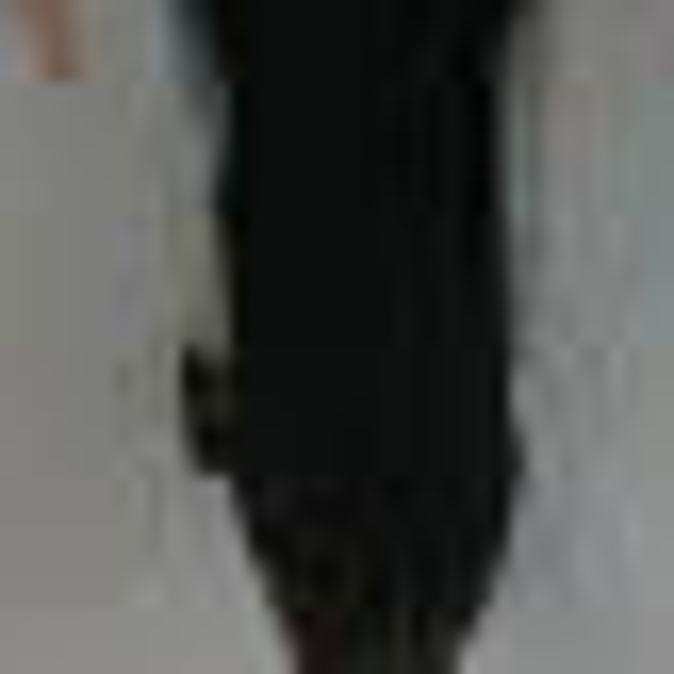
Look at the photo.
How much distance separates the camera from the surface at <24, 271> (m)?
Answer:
About 0.379 m
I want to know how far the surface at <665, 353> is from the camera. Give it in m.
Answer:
About 0.384 m
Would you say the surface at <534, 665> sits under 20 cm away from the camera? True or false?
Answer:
False
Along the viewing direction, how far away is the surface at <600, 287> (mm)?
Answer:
About 375 mm
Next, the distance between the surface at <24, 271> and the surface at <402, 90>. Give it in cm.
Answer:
About 21.0 cm
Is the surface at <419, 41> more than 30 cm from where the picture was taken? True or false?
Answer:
False
